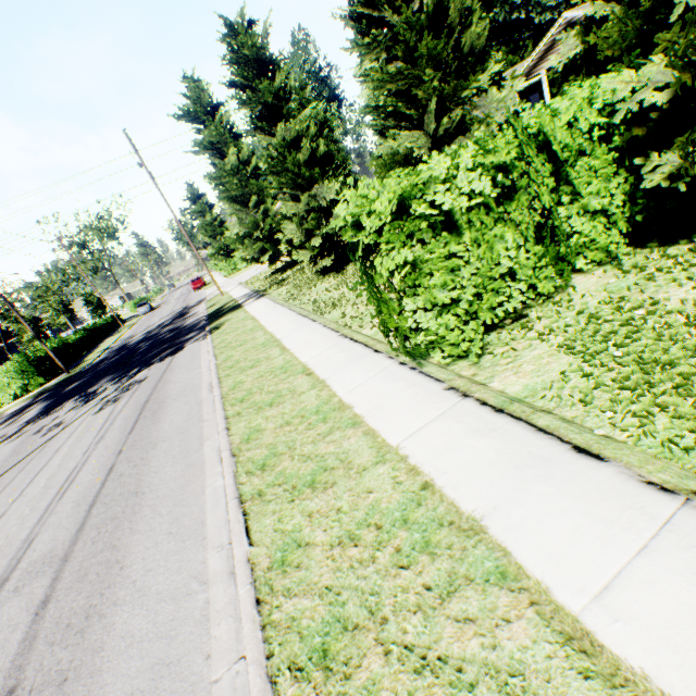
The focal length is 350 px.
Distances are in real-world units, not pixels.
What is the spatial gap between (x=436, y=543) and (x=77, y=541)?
578cm

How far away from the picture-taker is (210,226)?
45.0 metres

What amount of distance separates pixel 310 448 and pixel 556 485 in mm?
2973

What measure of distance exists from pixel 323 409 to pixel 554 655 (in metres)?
3.99

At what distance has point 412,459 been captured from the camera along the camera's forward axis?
3.86m

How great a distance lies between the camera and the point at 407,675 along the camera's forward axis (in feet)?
7.36

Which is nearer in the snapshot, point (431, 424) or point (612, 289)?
point (431, 424)

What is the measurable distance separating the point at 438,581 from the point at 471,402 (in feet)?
6.95

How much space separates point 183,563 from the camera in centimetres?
410

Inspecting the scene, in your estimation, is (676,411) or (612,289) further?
(612,289)

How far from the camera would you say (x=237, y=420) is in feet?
21.6

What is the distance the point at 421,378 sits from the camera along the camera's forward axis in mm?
5191

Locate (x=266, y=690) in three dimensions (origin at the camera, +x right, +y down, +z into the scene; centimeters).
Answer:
(-58, 246, 251)

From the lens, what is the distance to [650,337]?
4043 mm

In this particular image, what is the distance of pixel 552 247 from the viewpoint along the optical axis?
611 centimetres

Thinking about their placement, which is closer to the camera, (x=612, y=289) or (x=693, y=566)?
(x=693, y=566)

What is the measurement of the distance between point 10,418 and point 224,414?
20.3 m

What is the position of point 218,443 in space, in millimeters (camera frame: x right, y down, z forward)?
(-2385, 1746, 6387)

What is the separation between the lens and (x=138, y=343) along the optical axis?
24.1 metres

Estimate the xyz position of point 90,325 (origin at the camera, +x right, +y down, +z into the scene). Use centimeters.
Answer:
(-3007, -261, 4069)

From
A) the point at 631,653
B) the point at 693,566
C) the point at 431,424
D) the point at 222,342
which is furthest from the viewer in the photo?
the point at 222,342

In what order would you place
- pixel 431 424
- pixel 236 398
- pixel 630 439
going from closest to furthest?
pixel 630 439
pixel 431 424
pixel 236 398

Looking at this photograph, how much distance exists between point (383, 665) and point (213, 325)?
16.4 m
